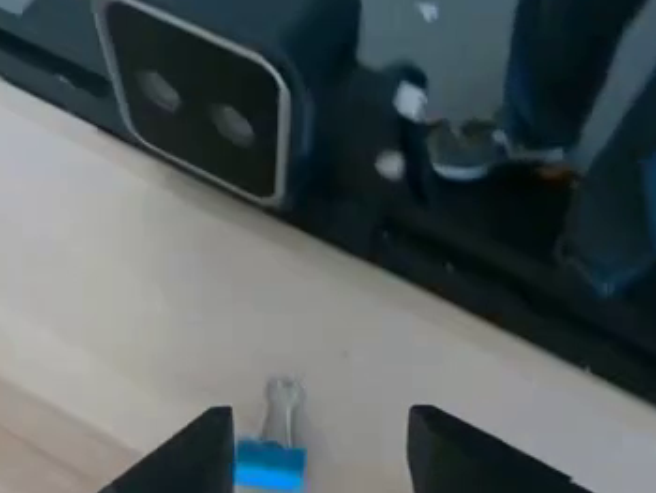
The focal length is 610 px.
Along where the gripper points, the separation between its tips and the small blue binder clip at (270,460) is 13 mm.
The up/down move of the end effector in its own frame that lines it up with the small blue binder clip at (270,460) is 14 mm down.
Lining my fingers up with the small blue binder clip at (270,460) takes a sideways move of 9 mm to the left.
